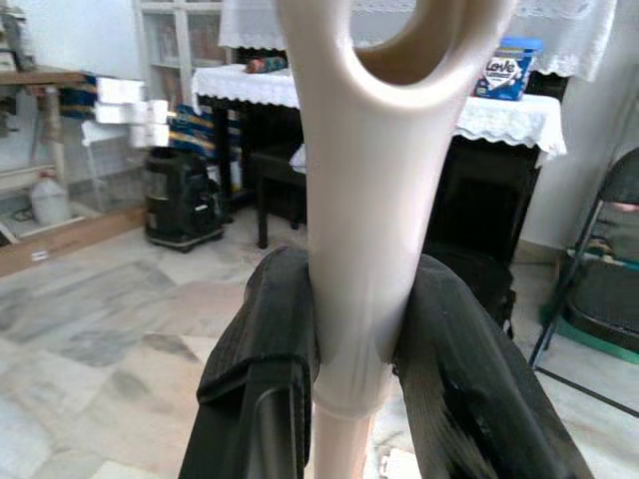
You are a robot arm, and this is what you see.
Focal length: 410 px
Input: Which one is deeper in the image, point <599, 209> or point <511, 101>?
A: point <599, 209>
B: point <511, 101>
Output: B
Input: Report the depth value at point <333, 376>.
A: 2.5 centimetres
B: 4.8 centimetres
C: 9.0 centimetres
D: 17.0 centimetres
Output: C
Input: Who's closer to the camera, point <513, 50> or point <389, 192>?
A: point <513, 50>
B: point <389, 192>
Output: B
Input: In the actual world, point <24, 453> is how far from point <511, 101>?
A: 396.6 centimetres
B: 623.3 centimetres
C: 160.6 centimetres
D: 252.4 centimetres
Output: C
